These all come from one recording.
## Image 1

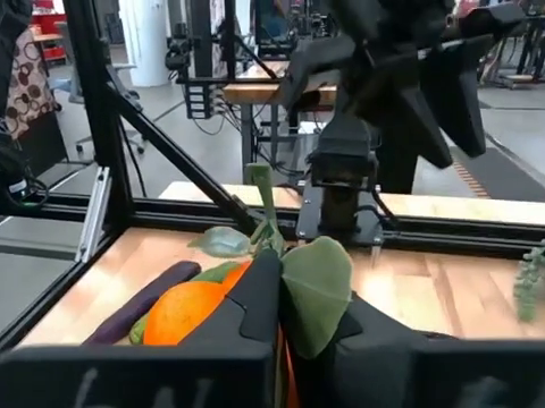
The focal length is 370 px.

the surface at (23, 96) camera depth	2.53 m
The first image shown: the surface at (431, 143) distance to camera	0.25 m
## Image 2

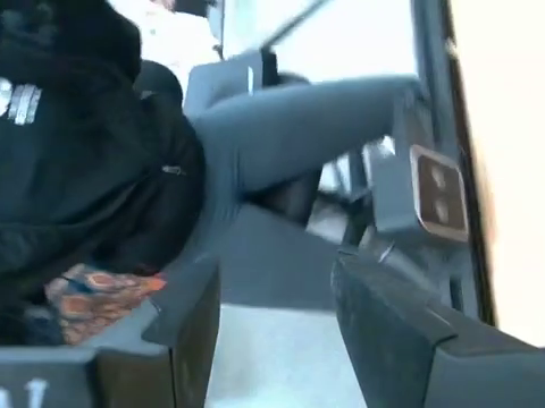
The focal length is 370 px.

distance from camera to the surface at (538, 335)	0.18 m
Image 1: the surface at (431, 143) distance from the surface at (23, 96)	3.08 m
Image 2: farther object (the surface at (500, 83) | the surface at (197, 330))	The surface at (500, 83)
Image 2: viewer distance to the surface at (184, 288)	0.07 m
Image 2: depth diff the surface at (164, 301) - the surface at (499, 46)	-0.15 m
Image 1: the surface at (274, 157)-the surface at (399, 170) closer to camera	The surface at (399, 170)
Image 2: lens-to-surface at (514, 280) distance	0.19 m
